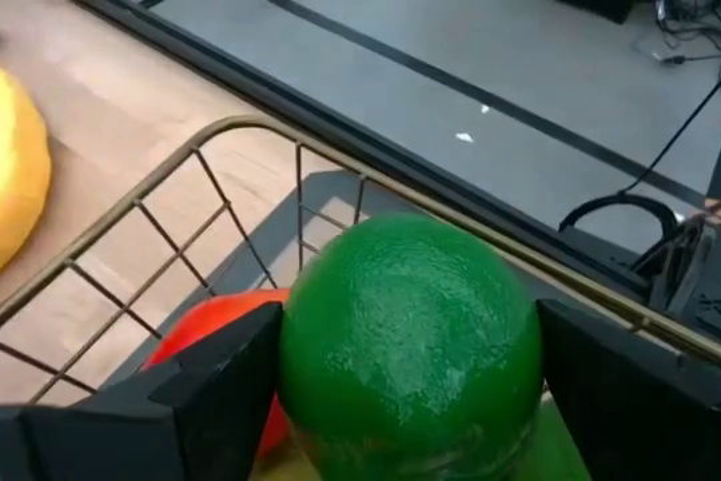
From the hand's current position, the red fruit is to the left.
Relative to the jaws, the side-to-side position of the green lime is 0.1 in to the left.
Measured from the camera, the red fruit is 6.2 in away.
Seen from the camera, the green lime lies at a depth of 3.1 in.
